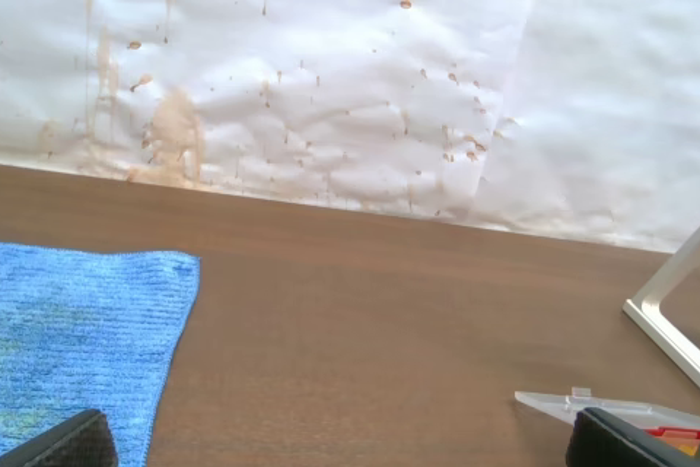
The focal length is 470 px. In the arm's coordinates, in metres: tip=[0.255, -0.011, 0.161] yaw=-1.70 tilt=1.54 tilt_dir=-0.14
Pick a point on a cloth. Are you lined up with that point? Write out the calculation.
Cloth: at (5, 364)
Where the gripper would land if it went straight down: below the image
Offset right in the image ~ -0.197 m
Offset up in the image ~ 0.157 m
Image right, in the arm's axes = (cos(yaw), sin(yaw)) = (cos(-1.70), sin(-1.70)) = (-0.129, -0.992)
Image up, in the arm's axes = (-sin(yaw), cos(yaw)) = (0.992, -0.129)
Move = offset right * image right + offset up * image up = -0.197 * (-0.129, -0.992) + 0.157 * (0.992, -0.129) = (0.181, 0.175) m
Target = tip + move = (0.255, -0.011) + (0.181, 0.175) = (0.436, 0.164) m
Length of the move = sqrt(0.181**2 + 0.175**2) = 0.252 m
Lined up (within 0.02 m)? 0.252 >= 0.02, so no
